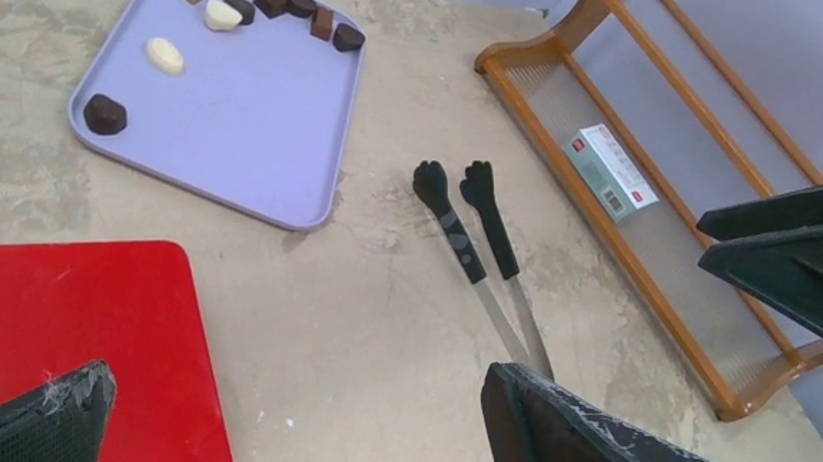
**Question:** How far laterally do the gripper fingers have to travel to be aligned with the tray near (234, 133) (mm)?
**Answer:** left 86

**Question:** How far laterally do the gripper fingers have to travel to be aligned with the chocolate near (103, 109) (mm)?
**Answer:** left 173

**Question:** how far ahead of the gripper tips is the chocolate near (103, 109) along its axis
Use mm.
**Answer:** 323

